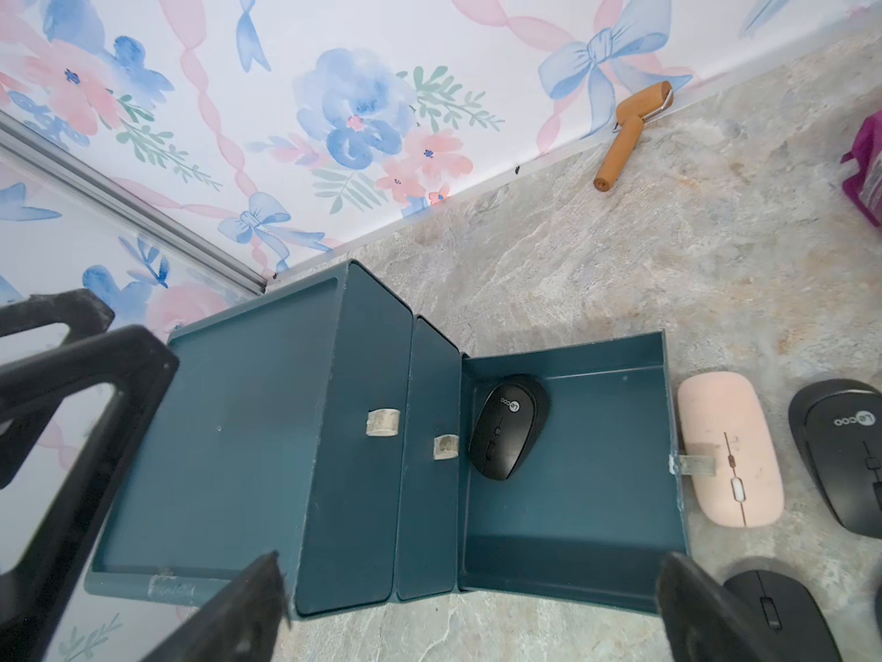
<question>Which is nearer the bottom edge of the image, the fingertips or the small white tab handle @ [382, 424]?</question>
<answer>the fingertips</answer>
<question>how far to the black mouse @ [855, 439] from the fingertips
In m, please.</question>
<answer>0.298</answer>
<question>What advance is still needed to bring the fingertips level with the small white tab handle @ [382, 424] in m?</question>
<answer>0.140</answer>
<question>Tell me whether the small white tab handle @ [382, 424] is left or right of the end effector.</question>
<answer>left</answer>
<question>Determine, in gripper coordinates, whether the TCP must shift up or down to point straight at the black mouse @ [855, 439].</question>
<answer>down</answer>
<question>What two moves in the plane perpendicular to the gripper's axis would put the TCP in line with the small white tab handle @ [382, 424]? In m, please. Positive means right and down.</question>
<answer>(-0.063, 0.060)</answer>
